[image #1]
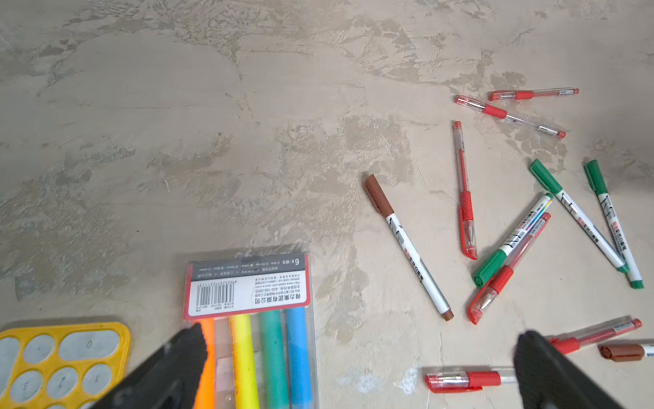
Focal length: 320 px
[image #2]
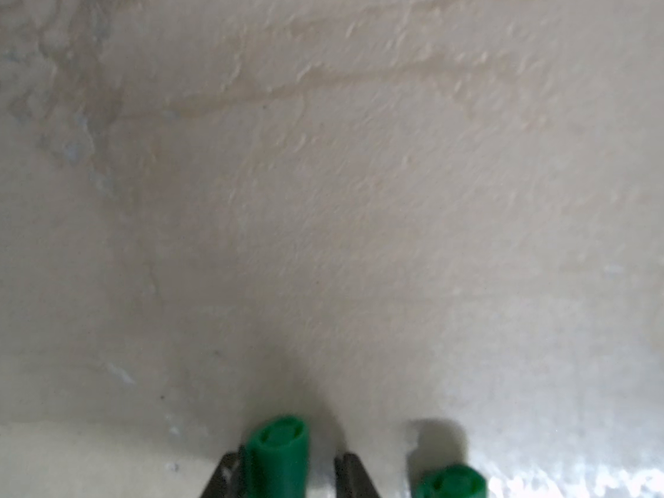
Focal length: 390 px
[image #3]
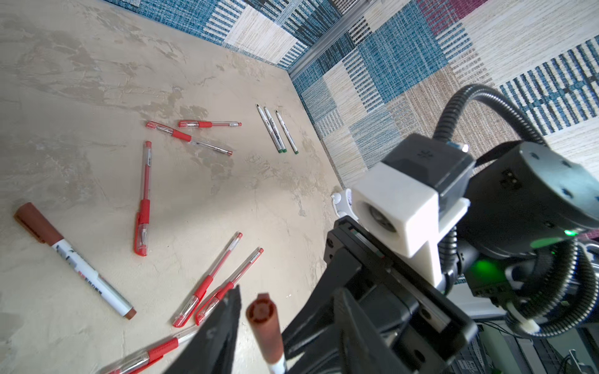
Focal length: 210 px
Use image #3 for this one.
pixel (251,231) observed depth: 39 cm.
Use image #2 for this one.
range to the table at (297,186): 9 cm.
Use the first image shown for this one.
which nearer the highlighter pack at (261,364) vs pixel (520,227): The highlighter pack at (261,364).
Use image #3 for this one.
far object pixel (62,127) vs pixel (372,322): Pixel (62,127).
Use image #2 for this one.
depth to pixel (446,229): 9 cm.
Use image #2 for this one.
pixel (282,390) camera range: 10 cm.
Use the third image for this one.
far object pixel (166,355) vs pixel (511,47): Pixel (511,47).
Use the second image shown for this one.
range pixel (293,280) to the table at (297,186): 2 cm.
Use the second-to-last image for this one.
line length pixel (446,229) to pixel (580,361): 4 cm.
